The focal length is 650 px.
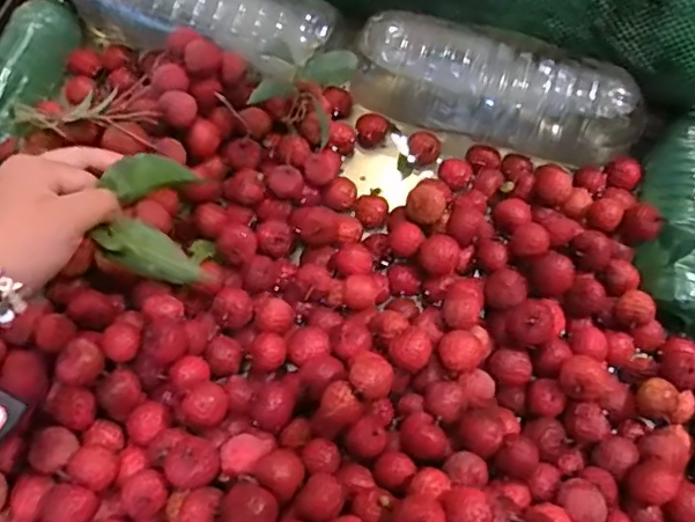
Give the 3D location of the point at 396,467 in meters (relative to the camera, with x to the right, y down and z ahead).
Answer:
(0.035, 0.149, 0.470)

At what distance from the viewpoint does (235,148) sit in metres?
0.593

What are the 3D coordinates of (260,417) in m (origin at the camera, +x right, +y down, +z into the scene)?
(-0.066, 0.119, 0.497)

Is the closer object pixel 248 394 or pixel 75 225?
pixel 75 225

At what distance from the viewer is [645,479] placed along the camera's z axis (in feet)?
1.586

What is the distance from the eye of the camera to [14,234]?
359 millimetres

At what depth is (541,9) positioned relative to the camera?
0.610 m

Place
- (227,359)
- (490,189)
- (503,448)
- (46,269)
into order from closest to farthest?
(46,269) < (503,448) < (227,359) < (490,189)

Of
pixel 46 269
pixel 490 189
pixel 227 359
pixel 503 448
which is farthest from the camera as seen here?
pixel 490 189

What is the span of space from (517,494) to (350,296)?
0.202m

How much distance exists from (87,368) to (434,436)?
0.865ft

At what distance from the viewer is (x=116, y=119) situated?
0.559 metres

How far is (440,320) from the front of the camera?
535mm

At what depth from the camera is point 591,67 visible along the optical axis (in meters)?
0.594

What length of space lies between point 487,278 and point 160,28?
0.387 metres

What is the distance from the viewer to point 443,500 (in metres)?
0.432

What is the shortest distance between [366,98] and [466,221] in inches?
7.44

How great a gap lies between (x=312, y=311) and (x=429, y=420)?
0.485ft

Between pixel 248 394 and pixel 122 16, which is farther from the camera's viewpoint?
pixel 122 16

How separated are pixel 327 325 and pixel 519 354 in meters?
0.159

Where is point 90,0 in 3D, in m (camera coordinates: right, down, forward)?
(-0.254, -0.257, 0.648)

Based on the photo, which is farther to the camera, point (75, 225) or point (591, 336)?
point (591, 336)

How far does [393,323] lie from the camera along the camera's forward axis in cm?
53.7
